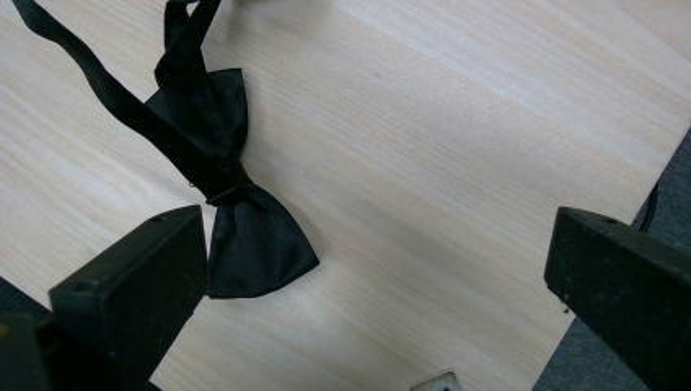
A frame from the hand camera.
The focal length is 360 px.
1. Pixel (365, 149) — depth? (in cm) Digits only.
15.7
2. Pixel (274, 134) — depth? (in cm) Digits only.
16.2
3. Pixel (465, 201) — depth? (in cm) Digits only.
15.2
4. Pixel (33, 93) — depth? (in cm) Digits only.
17.8
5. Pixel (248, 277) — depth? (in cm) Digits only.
15.8
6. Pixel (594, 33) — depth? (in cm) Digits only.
14.8
